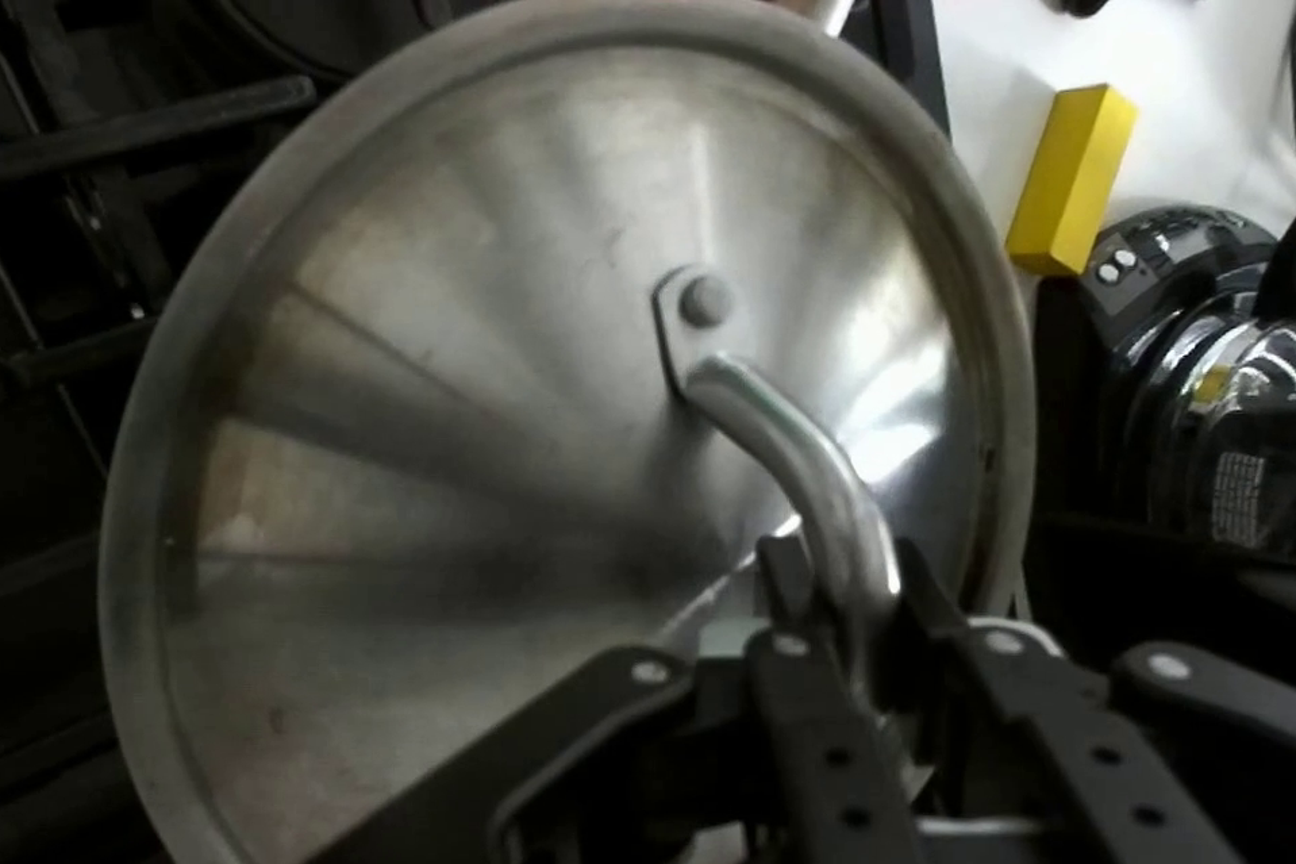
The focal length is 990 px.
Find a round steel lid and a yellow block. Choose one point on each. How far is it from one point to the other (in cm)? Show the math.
Round steel lid: pixel (427, 502), depth ≈ 16.4 cm
Yellow block: pixel (1088, 130), depth ≈ 45.1 cm
Difference in the image plane ≈ 28.7 cm
Depth difference = 45.1 - 16.4 = 28.7 cm
Total distance = sqrt(difference in the image plane^2 + depth difference^2) = sqrt(28.7^2 + 28.7^2) = 40.6 cm
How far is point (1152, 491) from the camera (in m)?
0.47
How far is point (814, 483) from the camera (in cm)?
15.3
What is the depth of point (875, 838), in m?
0.09
